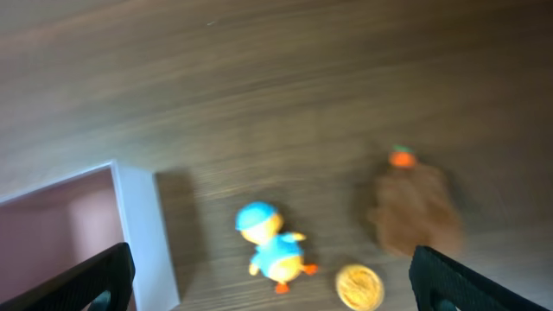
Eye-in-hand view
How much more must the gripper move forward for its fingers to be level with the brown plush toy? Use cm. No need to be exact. 16cm
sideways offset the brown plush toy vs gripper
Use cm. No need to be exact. 15cm right
